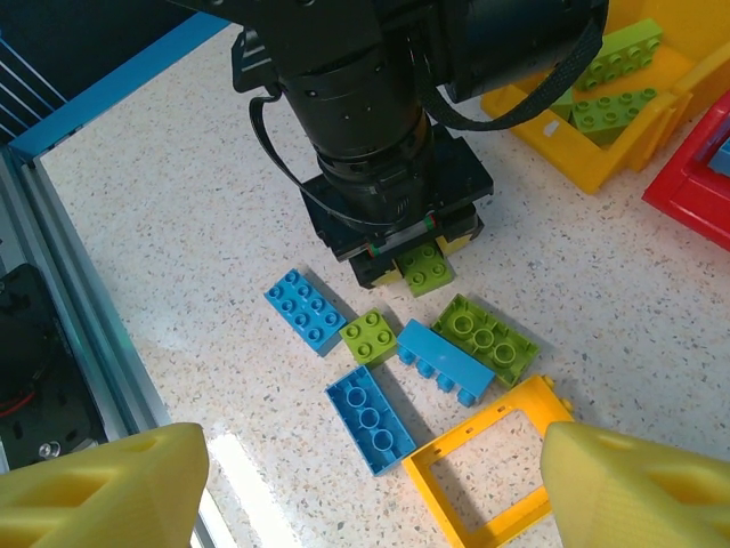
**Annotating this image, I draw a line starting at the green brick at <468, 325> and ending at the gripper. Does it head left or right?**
left

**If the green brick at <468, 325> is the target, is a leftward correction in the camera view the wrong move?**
yes

